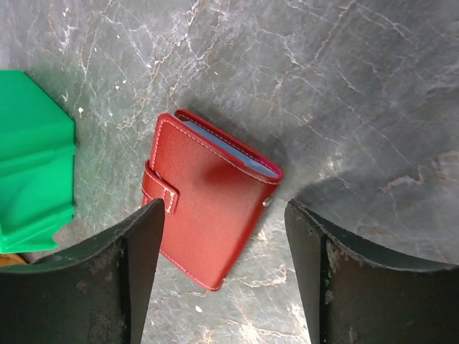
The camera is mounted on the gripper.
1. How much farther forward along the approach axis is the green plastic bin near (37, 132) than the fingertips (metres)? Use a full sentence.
For the fingertips to be even with the green plastic bin, the arm must advance 0.095 m.
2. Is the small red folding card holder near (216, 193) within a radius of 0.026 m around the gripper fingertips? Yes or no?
yes
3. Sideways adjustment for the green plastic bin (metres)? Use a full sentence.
Measured left/right from the fingertips, the green plastic bin sits 0.156 m left.
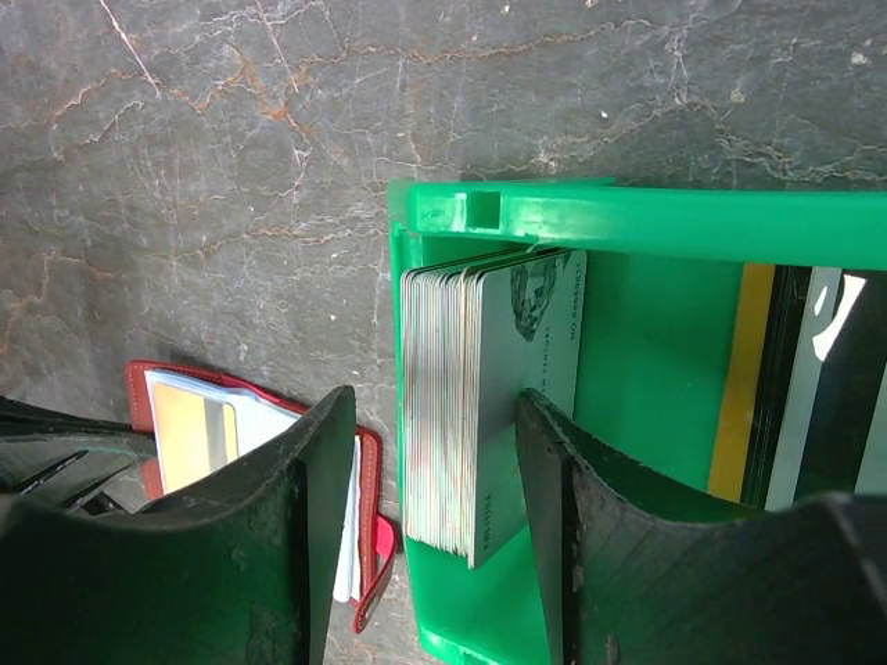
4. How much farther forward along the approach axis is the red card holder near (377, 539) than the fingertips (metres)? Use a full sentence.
For the fingertips to be even with the red card holder, the arm must advance 0.007 m.
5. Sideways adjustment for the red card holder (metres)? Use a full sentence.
Measured left/right from the fingertips, the red card holder sits 0.028 m left.
